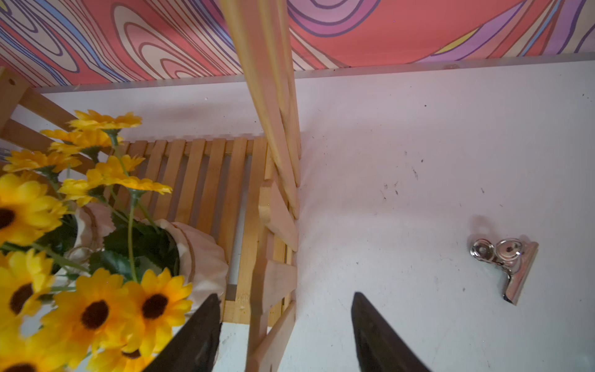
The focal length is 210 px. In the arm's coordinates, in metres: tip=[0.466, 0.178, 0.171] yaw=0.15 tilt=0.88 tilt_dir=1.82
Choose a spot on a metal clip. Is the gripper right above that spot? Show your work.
Metal clip: pixel (513, 254)
Spot straight below the gripper: (304, 291)
Gap right in the image ≈ 0.206 m
Gap up in the image ≈ 0.035 m
Image right, in the arm's axes = (cos(yaw), sin(yaw)) = (cos(0.15), sin(0.15)) = (0.989, 0.149)
Image up, in the arm's axes = (-sin(yaw), cos(yaw)) = (-0.149, 0.989)
Move = gap right × image right + gap up × image up = 0.206 × (0.989, 0.149) + 0.035 × (-0.149, 0.989) = (0.199, 0.065) m
Target = tip + move = (0.466, 0.178) + (0.199, 0.065) = (0.665, 0.243) m
Length of the move = √(0.199² + 0.065²) = 0.209 m
Lined up (within 0.02 m)? 0.209 ≥ 0.02, so no
